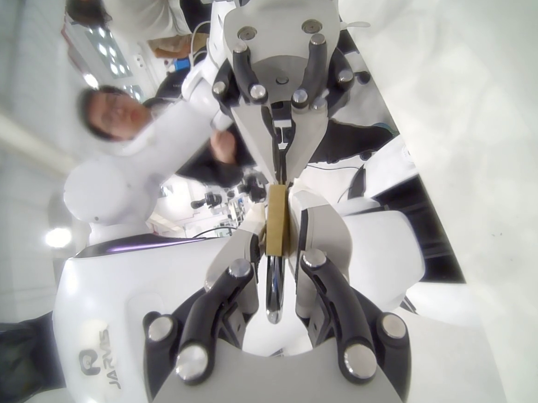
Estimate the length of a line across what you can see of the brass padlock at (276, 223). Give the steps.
Physical span: about 3.6 cm
Edge pixels: (276, 256), (278, 184)
Span in the image = sqrt((278 - 276)^2 + (256 - 184)^2) = 72 px
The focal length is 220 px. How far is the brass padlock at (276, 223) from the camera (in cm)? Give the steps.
Distance = focal length * physical span / span in the image = 220 * 3.6 / 72 = 11.0 cm
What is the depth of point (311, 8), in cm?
13.0
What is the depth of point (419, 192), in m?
0.669
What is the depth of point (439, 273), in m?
0.629
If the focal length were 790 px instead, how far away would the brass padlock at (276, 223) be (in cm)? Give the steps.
Distance = focal length * physical span / span in the image = 790 * 3.6 / 72 = 39.5 cm
